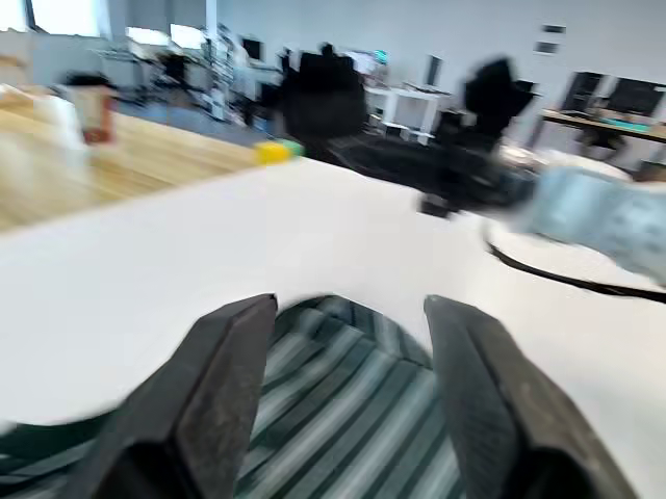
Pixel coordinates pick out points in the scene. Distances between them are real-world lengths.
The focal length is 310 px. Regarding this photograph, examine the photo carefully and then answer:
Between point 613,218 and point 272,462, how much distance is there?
278 millimetres

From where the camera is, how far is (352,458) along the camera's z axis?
19.6 cm

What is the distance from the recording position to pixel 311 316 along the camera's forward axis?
11.61 inches

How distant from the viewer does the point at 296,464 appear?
19.0 cm

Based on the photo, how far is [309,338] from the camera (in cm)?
27.1

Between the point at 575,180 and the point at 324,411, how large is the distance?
24.0 centimetres

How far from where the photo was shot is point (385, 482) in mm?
187

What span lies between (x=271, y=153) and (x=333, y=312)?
546mm

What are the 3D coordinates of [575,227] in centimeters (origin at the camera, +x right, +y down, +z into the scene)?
(17.2, -3.2, 23.0)

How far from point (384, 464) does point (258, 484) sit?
0.076 meters

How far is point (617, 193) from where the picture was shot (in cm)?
21.7

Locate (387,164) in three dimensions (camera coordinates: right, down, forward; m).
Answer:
(0.037, -0.083, 0.247)

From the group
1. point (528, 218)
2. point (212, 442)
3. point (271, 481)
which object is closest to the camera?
point (212, 442)

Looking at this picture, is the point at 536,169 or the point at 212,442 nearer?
the point at 212,442

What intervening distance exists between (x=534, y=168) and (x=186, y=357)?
0.844ft

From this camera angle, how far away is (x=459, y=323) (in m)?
0.074

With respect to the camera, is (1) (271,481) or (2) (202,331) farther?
(1) (271,481)

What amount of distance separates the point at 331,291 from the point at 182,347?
268 mm

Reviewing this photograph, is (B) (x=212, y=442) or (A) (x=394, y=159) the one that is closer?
(B) (x=212, y=442)

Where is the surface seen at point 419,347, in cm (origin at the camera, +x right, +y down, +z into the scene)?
(7.0, 6.8, 27.7)

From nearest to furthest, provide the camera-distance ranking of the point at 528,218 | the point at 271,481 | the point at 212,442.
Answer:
the point at 212,442, the point at 271,481, the point at 528,218

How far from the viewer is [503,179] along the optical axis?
230mm

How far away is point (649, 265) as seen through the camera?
215 millimetres
